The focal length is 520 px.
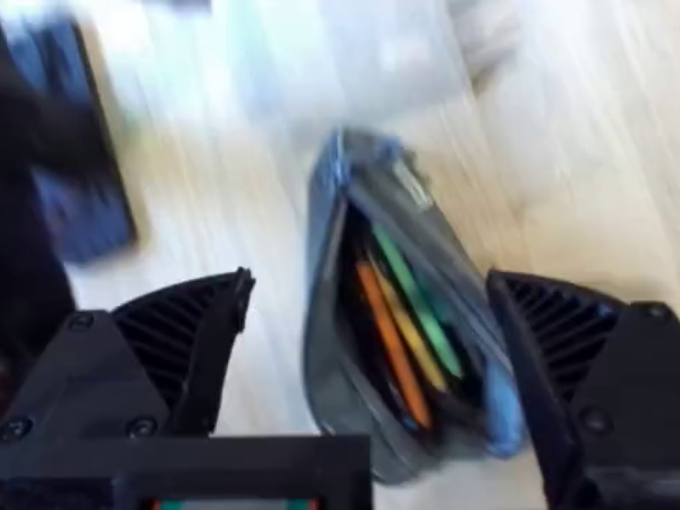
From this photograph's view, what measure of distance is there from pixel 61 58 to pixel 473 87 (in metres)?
0.343

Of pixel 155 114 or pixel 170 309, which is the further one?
pixel 155 114

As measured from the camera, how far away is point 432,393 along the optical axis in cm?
34.5

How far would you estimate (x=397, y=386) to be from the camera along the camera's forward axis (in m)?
0.349

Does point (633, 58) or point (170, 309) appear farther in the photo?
point (633, 58)

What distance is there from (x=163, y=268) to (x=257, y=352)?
103 mm

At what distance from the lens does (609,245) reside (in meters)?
0.351

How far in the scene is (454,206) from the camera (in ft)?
1.233

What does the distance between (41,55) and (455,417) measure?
1.462ft

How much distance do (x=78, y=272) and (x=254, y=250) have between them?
0.155m

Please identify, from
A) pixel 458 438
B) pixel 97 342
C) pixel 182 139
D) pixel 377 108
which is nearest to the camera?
pixel 97 342

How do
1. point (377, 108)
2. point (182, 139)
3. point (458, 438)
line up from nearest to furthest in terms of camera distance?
point (458, 438)
point (377, 108)
point (182, 139)

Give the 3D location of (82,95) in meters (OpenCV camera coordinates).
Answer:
(-0.213, -0.133, 0.440)

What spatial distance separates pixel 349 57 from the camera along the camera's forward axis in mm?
399

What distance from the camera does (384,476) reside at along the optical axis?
1.161 ft

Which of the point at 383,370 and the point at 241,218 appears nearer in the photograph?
the point at 383,370

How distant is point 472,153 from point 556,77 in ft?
0.263

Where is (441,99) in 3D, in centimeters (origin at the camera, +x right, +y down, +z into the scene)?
(7.6, -11.6, 38.2)

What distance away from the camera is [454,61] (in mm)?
381

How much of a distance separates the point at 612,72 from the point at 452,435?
277 mm

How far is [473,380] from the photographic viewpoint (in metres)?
0.338

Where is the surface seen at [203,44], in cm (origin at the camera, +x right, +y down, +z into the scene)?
(-11.1, -17.2, 42.6)

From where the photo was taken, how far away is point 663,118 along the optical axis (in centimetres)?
34.7
